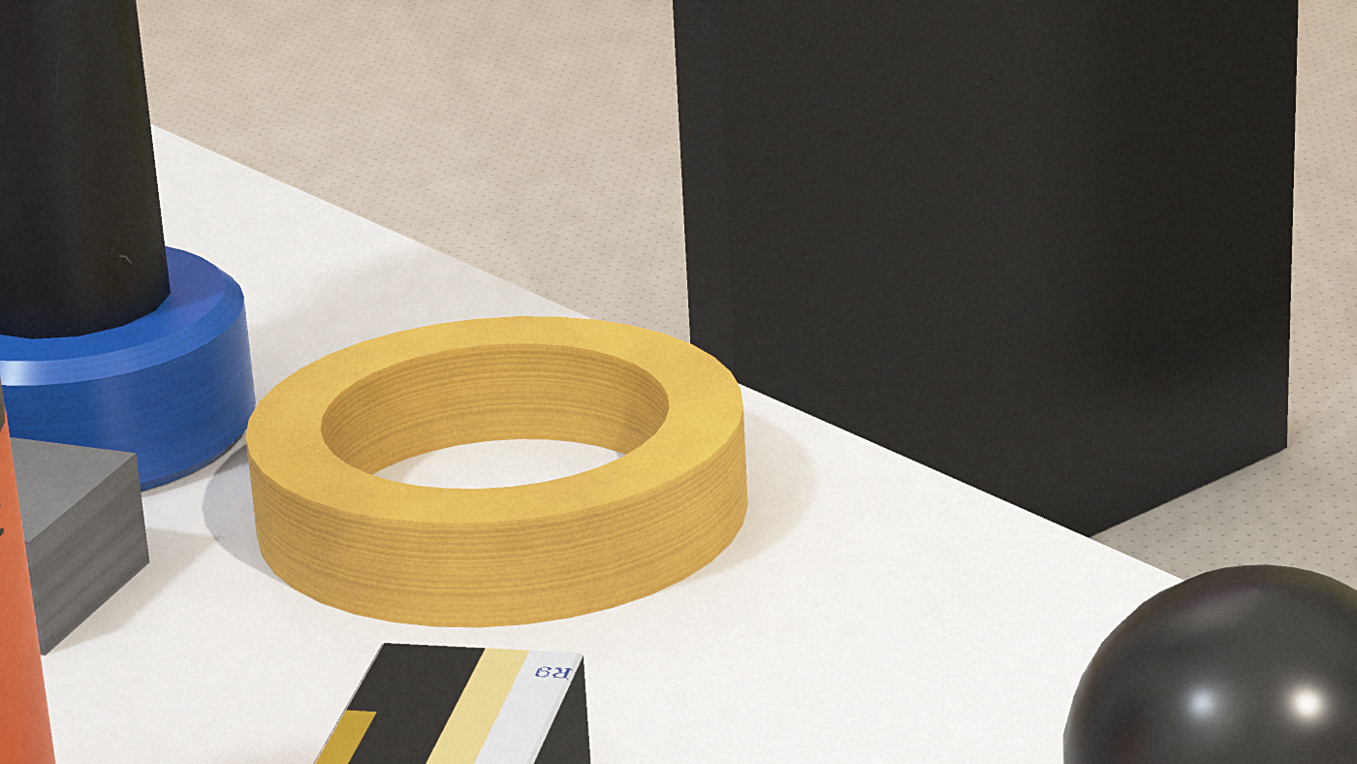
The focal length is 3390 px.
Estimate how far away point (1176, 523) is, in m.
2.68
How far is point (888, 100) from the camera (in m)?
2.38
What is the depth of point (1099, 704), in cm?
55.6
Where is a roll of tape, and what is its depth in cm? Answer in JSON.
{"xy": [503, 531], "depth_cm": 69.0}
